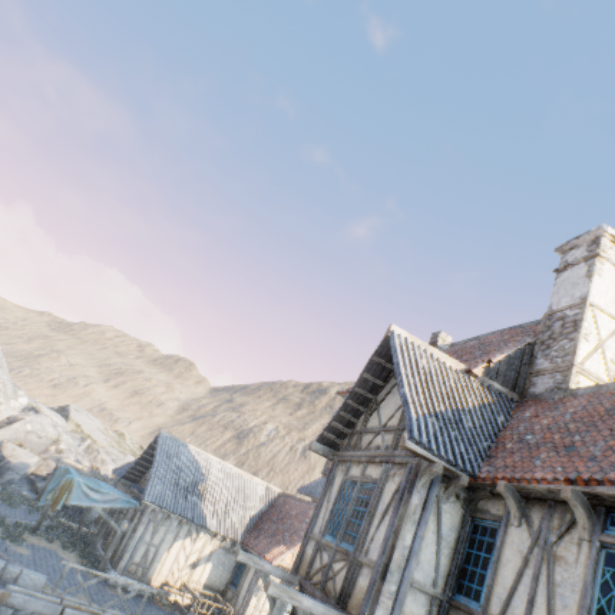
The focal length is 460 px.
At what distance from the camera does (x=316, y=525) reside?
34.7 feet

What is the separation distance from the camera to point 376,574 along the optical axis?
7.45 metres

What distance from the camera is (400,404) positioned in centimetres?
995

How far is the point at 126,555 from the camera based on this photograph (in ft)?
60.9

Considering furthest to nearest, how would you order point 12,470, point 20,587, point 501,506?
point 12,470, point 20,587, point 501,506

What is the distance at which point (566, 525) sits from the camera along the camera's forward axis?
6.26 meters

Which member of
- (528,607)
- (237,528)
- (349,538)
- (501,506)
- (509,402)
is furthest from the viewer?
(237,528)

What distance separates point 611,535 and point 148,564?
19.0 m

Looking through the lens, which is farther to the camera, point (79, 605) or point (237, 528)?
point (237, 528)

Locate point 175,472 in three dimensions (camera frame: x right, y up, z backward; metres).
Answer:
(-6.28, -7.93, -21.04)

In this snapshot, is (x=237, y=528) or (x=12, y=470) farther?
(x=12, y=470)

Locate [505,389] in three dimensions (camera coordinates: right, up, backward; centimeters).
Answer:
(493, -211, -1158)

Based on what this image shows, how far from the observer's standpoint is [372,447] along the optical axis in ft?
33.3

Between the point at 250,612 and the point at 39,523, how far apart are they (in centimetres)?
1031

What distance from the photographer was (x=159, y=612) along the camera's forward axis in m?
17.1

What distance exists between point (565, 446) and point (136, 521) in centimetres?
1803

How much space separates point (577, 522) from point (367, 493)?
3.96m

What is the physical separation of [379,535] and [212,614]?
1390 cm

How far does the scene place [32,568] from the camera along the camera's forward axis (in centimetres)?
1543

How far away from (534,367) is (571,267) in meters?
3.01

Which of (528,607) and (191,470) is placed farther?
(191,470)

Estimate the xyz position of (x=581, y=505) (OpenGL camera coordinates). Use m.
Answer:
(3.57, -2.62, -5.98)

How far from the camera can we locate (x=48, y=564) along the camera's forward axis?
1663 centimetres
